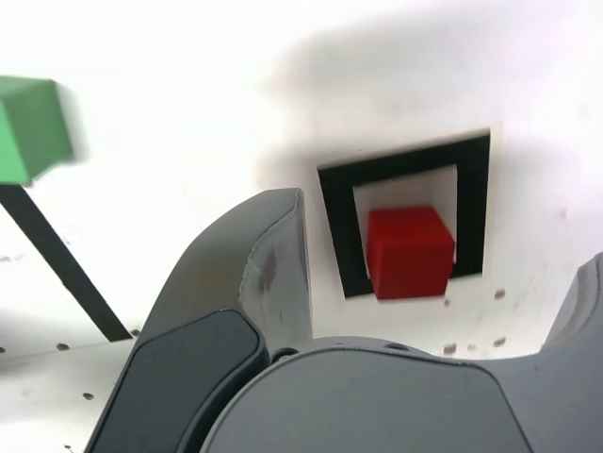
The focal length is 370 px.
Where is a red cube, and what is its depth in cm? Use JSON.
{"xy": [408, 251], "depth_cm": 20.2}
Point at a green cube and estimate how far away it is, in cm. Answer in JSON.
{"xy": [33, 132], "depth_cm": 16.9}
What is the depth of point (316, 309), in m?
0.273
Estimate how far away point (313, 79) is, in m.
0.185
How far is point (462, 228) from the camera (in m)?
0.236
